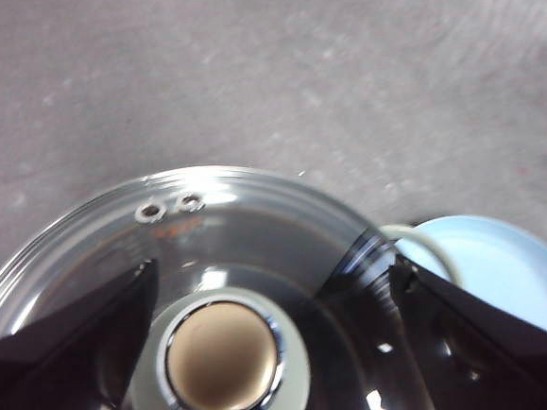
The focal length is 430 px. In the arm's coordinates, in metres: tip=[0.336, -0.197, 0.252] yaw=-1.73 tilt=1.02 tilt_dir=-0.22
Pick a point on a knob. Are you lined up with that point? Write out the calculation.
Knob: pixel (223, 358)
Spot straight below the gripper: (266, 341)
Gap right in the image ≈ -0.016 m
Gap up in the image ≈ -0.007 m
Image right, in the arm's axes = (cos(yaw), sin(yaw)) = (cos(-1.73), sin(-1.73)) = (-0.159, -0.987)
Image up, in the arm's axes = (-sin(yaw), cos(yaw)) = (0.987, -0.159)
Move = gap right × image right + gap up × image up = -0.016 × (-0.159, -0.987) + (-0.007) × (0.987, -0.159) = (-0.004, 0.017) m
New position = tip + move = (0.336, -0.197) + (-0.004, 0.017) = (0.332, -0.180) m
Length of the move = √((-0.004)² + 0.017²) = 0.017 m
Lined up (within 0.02 m)? 0.017 < 0.02, so yes
